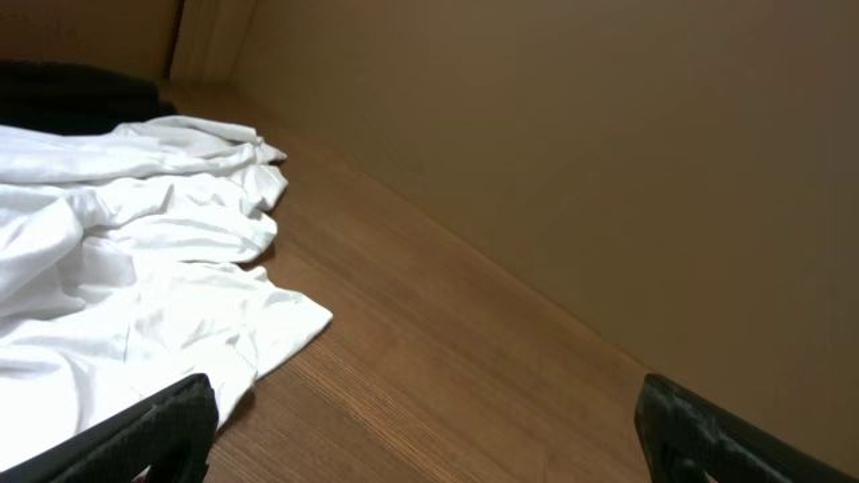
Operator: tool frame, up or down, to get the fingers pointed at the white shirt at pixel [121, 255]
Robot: In the end effector's frame, the vertical direction toward the white shirt at pixel [121, 255] is down.
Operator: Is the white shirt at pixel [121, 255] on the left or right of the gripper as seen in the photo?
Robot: Measured against the claw, the white shirt at pixel [121, 255] lies left.
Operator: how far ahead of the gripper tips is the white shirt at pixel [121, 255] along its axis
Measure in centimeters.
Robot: The approach depth from the fingertips to the white shirt at pixel [121, 255] is about 19.5 cm.
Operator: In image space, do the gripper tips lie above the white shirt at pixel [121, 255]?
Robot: No.
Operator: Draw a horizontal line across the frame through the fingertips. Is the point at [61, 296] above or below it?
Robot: The point at [61, 296] appears above the fingertips in the frame.
